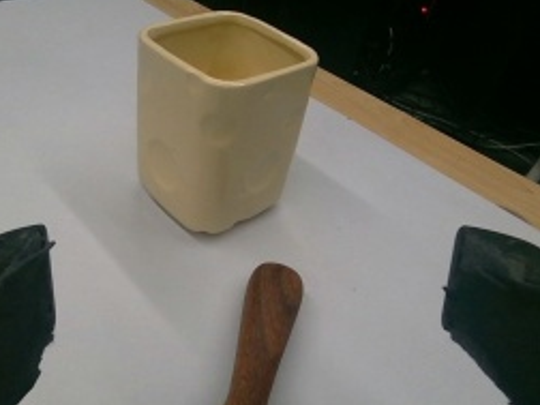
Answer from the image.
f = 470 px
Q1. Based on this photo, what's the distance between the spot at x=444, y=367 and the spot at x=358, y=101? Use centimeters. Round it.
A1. 32 centimeters

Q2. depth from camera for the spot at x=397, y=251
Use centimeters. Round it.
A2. 32 centimeters

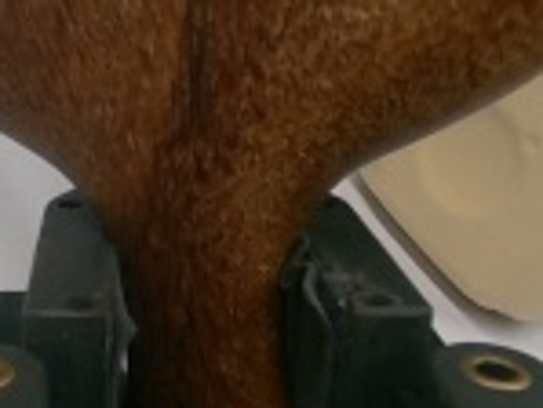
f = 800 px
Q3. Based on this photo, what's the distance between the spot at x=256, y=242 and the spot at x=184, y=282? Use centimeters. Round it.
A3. 1 centimeter

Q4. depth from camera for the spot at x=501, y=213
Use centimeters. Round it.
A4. 23 centimeters

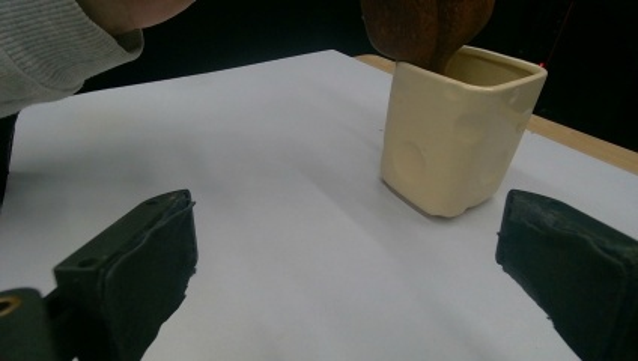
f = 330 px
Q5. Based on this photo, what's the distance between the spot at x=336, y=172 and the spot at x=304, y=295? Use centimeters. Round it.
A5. 13 centimeters

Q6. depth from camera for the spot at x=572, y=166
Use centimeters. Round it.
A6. 32 centimeters

